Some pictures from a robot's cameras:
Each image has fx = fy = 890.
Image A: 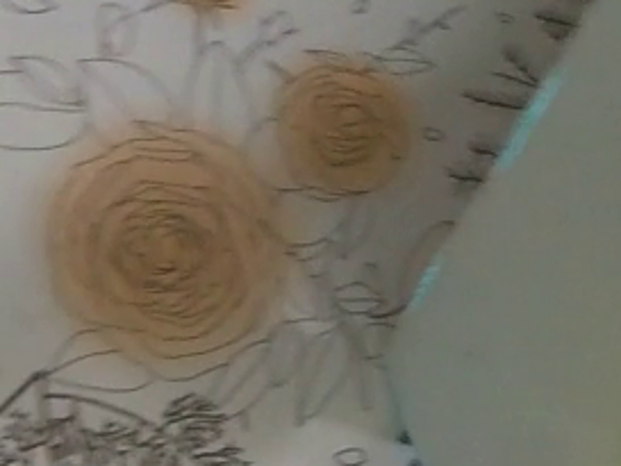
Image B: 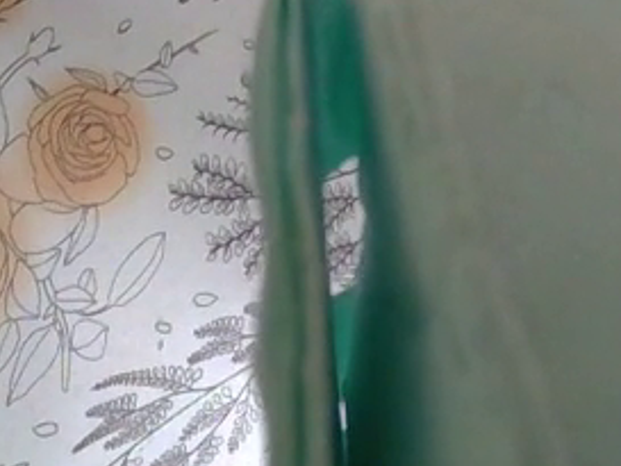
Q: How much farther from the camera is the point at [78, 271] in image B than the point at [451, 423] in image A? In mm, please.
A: 58mm
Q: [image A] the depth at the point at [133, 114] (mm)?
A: approximately 153mm
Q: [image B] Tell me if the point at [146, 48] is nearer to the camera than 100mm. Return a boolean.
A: false
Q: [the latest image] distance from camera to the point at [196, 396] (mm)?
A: approximately 217mm
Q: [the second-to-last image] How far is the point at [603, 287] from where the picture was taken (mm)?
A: approximately 91mm
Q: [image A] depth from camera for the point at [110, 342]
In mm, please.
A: approximately 141mm
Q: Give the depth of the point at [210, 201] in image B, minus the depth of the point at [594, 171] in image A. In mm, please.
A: 130mm
